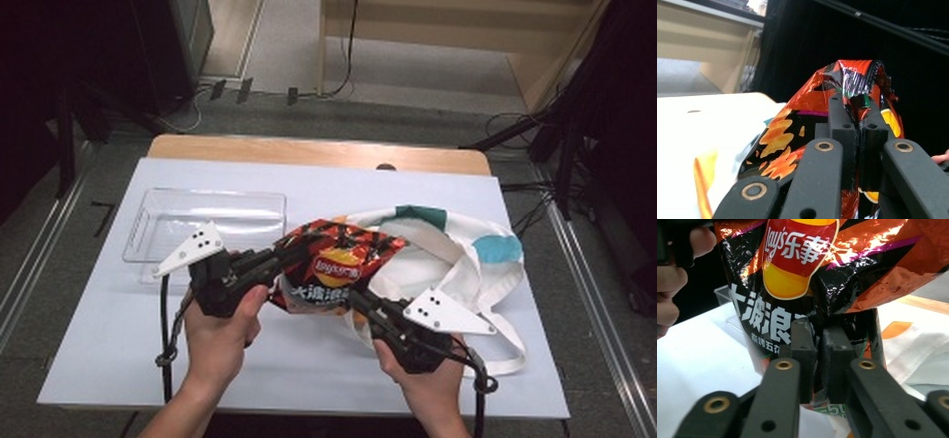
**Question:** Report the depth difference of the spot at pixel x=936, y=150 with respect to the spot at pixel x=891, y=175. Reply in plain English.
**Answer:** The extra depth of the spot at pixel x=936, y=150 over the spot at pixel x=891, y=175 is 103.4 cm.

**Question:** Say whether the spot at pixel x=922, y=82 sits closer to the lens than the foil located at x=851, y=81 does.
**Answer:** nope

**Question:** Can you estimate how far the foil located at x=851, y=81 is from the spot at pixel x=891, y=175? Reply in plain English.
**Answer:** The direct distance between the spot at pixel x=891, y=175 and the foil located at x=851, y=81 works out to 7.1 cm.

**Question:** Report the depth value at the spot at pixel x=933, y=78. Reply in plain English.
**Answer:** The camera's distance to the spot at pixel x=933, y=78 comes out to 106.0 cm.

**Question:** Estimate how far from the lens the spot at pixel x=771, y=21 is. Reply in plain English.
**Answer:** By my estimate, the spot at pixel x=771, y=21 is 147.7 cm from the camera.

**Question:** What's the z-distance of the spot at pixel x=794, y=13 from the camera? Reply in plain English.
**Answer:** The distance from the camera to the spot at pixel x=794, y=13 is 145.9 cm.

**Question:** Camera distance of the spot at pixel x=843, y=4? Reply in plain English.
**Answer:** Relative to the camera, the spot at pixel x=843, y=4 sits at a depth of 122.9 cm.

